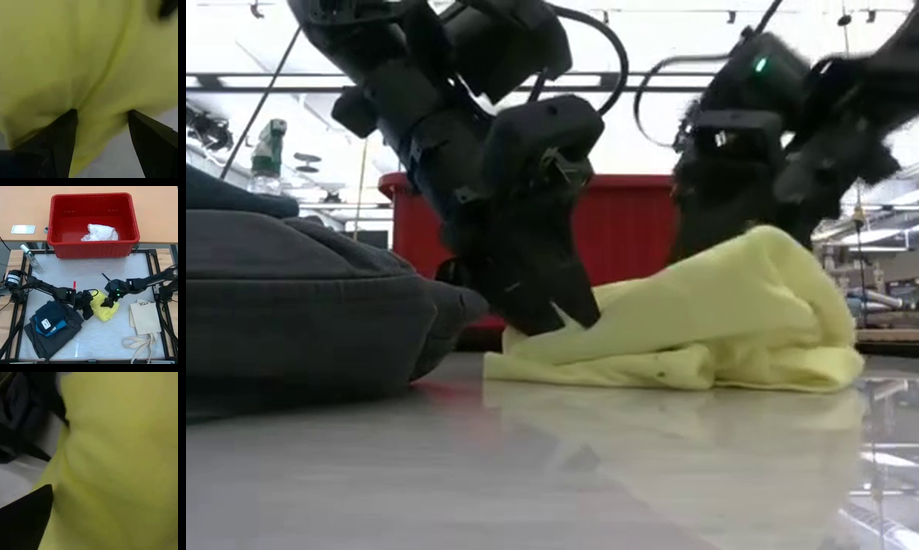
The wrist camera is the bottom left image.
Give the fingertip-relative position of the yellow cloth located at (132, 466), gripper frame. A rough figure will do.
Right by 1 centimeter; up by 2 centimeters; back by 0 centimeters
